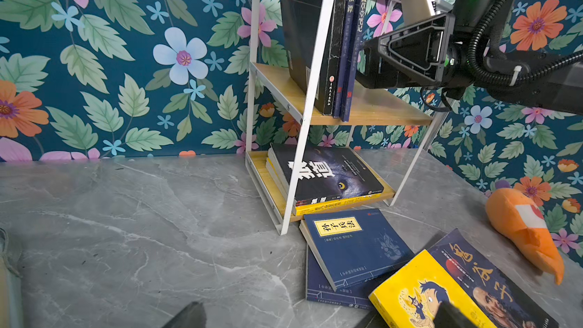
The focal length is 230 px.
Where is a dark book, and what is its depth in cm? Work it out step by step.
Position in the image: (359, 249)
Opposite edges: (347, 210), (370, 279)
Size in pixels = sqrt((370 - 347)**2 + (279 - 210)**2) = 73 px
Physical size ~ 13.3 cm
Distance from the camera = focal length * physical size / size in pixels = 230 * 13.3 / 73 = 41.9 cm
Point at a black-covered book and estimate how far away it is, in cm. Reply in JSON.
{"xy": [335, 175], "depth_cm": 47.9}
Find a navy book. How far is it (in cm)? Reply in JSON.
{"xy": [361, 4], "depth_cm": 23.9}
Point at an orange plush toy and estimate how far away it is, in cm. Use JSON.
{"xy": [514, 214], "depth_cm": 54.3}
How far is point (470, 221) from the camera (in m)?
0.610
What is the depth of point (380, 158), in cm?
75.2
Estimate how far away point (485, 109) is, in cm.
78.7
